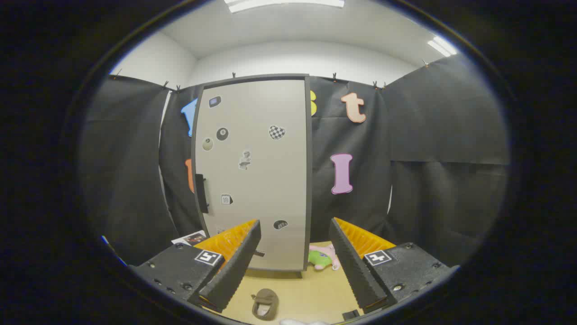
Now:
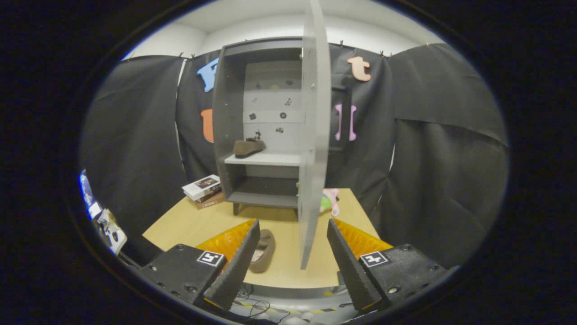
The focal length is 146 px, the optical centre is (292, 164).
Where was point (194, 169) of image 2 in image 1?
[182, 220]
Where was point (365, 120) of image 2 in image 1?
[361, 168]
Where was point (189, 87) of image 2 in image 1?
[173, 127]
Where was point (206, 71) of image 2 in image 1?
[190, 110]
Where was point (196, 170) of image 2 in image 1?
[184, 222]
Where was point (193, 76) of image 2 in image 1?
[177, 115]
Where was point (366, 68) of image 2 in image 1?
[360, 107]
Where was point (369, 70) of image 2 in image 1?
[363, 108]
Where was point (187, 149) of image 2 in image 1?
[173, 197]
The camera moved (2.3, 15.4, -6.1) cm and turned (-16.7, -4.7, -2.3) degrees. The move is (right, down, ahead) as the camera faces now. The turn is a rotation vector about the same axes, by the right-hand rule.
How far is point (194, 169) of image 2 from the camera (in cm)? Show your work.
Match in image 1: (182, 220)
Lens distortion: too large to triangulate
Estimated depth ≈ 104.9 cm
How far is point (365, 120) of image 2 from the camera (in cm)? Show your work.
Match in image 1: (361, 168)
Lens distortion: too large to triangulate
Estimated depth ≈ 96.5 cm
